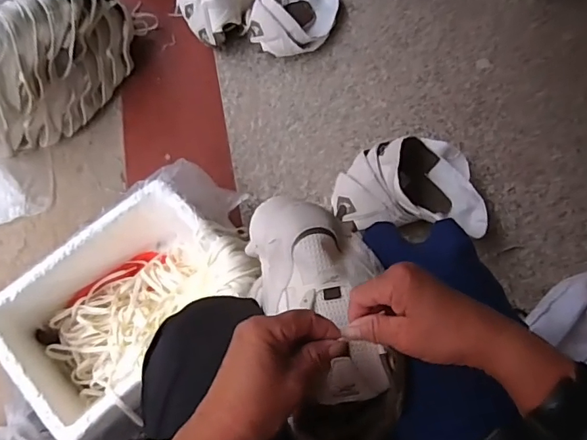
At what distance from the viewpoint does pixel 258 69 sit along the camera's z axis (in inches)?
44.48

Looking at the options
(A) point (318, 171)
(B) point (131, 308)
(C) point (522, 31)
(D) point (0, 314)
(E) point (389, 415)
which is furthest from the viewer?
(C) point (522, 31)

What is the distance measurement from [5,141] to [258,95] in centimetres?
52.4

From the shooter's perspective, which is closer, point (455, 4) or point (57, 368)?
point (57, 368)

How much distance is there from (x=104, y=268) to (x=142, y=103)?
0.409 m

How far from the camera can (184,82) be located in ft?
3.646

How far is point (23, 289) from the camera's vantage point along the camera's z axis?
0.759 m

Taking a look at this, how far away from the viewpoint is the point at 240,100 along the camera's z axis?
1.088 m

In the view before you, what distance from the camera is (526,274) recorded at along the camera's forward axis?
2.922ft

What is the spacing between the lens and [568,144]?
40.40 inches

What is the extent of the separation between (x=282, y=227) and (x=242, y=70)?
0.763 meters

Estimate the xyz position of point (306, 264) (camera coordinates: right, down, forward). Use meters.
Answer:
(0.014, 0.042, 0.451)

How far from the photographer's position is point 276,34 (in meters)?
1.063

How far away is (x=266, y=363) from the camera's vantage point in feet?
1.075

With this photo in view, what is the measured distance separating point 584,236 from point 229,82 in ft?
2.713

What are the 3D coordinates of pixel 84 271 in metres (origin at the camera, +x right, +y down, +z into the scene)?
(-0.343, 0.086, 0.834)

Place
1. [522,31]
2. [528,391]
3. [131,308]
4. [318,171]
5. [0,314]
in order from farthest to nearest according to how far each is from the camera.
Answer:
[522,31] > [318,171] > [131,308] > [0,314] > [528,391]

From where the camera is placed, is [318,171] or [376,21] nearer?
[318,171]

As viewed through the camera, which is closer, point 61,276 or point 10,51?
point 61,276

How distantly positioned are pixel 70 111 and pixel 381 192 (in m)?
0.675

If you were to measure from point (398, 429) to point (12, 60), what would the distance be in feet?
2.945

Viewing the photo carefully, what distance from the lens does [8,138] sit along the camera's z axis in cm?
103.5

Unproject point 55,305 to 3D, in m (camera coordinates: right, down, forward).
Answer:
(-0.383, 0.140, 0.822)
